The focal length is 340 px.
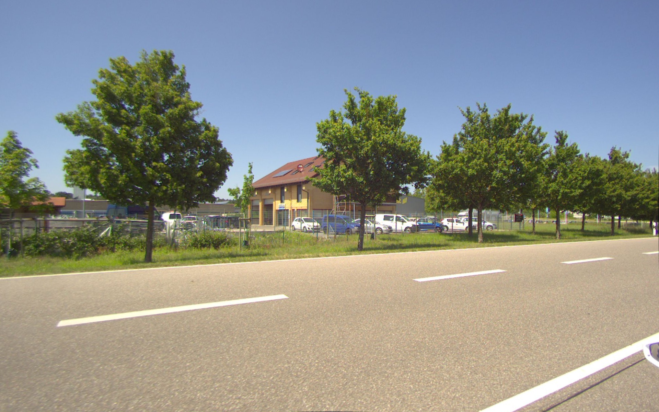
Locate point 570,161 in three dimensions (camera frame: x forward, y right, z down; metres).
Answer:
(26.58, 18.74, -3.55)

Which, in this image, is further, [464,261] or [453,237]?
[453,237]

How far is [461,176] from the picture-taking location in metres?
22.3

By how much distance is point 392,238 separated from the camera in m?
24.4

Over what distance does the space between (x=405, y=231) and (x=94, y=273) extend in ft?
81.8

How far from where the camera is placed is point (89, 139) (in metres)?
11.0

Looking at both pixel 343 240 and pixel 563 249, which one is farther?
pixel 343 240

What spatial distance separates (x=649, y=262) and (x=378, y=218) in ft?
86.8

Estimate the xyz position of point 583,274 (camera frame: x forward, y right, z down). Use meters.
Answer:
(7.97, 5.93, 1.50)

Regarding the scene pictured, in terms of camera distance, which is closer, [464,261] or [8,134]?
[464,261]

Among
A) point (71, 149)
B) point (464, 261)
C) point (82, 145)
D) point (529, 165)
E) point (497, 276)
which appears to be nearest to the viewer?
point (497, 276)

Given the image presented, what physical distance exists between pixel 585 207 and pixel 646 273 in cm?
2982

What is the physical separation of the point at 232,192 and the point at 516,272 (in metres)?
15.5

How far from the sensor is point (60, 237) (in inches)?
661

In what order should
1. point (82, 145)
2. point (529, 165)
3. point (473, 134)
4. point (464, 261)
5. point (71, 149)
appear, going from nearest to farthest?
point (464, 261)
point (82, 145)
point (71, 149)
point (529, 165)
point (473, 134)

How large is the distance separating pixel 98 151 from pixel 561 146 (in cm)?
3006

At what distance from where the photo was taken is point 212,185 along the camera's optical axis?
12.9m

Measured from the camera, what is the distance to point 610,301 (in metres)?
5.70

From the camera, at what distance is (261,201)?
2181 inches

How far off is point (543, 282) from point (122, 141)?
12301 millimetres

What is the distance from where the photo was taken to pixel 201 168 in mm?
12858

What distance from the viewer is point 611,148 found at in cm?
3288

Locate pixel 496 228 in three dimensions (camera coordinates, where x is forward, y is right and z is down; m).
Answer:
(37.08, 18.07, 2.08)
